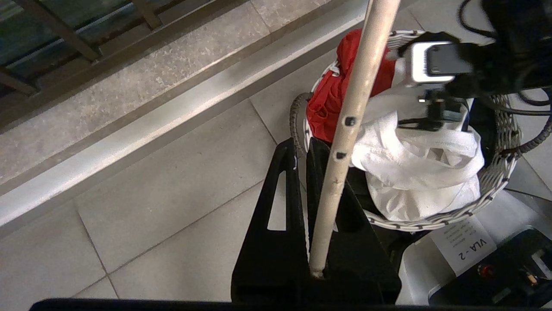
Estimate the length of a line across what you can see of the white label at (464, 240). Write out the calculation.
True span ≈ 9.9 cm
Edges: (443, 255), (484, 228)
Span in the image = √((484 − 443)² + (255 − 228)²) = 49 px
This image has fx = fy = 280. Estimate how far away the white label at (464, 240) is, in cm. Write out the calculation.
Distance = focal length × true span ÷ span in the image = 280 × 9.9 ÷ 49 = 56.6 cm
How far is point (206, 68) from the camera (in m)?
0.583
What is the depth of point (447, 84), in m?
0.309
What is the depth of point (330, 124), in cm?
50.3
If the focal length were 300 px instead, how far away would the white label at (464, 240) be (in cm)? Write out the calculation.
Distance = focal length × true span ÷ span in the image = 300 × 9.9 ÷ 49 = 60.6 cm
